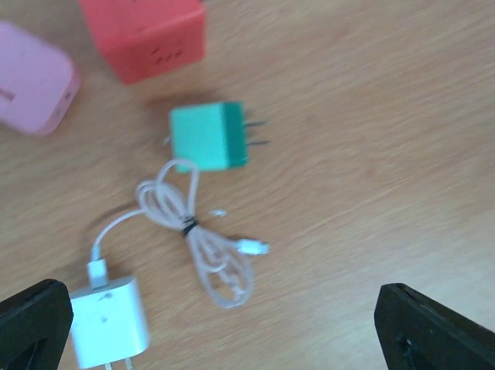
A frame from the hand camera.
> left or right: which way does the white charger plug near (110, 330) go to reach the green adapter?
right
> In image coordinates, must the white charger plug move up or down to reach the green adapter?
up
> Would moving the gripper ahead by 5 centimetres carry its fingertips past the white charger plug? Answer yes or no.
no
